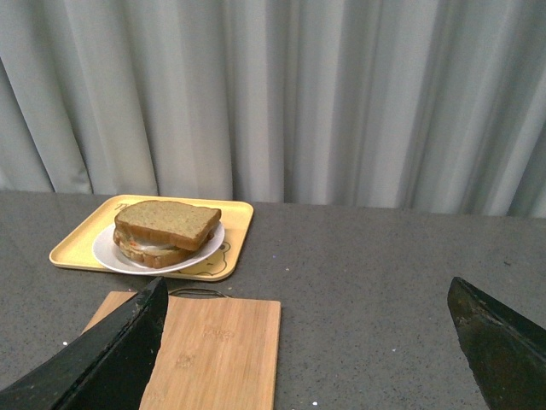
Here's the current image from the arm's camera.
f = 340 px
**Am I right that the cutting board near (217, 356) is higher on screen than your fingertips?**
No.

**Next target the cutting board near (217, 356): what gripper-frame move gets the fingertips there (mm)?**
71 millimeters left / 259 millimeters down / 167 millimeters forward.

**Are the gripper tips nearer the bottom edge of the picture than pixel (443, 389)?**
No.

